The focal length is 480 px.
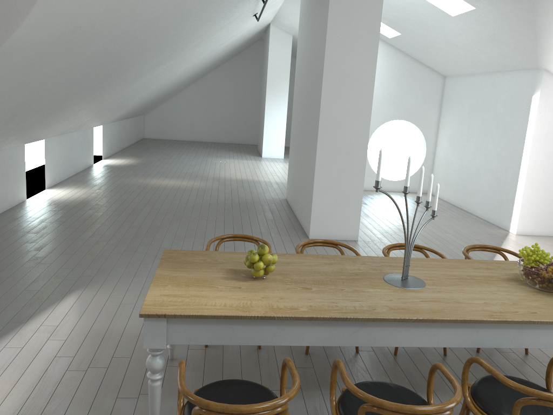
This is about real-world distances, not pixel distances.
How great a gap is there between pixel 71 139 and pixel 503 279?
904cm

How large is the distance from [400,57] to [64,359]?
909 cm

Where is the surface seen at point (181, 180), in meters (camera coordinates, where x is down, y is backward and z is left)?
(-0.27, -10.41, 2.06)

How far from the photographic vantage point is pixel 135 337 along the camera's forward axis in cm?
371

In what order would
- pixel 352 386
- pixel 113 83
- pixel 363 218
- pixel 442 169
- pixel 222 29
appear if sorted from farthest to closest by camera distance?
pixel 442 169 → pixel 222 29 → pixel 363 218 → pixel 113 83 → pixel 352 386

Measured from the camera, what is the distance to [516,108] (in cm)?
790

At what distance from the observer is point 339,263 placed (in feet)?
10.9

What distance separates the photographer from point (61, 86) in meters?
5.45

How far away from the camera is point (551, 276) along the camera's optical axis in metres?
2.91

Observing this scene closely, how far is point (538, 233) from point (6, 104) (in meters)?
7.71

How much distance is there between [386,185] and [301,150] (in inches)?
149

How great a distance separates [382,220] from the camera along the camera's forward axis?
806cm

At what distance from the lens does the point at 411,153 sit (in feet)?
58.9

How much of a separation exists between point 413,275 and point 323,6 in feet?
14.8

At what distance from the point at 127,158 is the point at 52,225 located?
22.9ft

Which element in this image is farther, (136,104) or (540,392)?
(136,104)

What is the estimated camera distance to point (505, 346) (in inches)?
105

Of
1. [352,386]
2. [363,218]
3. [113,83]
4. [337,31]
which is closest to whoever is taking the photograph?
[352,386]

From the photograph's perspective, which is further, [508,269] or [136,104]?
[136,104]

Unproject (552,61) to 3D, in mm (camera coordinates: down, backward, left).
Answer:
(-1881, -6864, -3953)

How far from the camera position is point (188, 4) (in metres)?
5.47

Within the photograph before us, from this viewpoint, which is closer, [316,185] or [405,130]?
[316,185]

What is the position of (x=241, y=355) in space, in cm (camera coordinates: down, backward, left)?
(121, -356, 26)
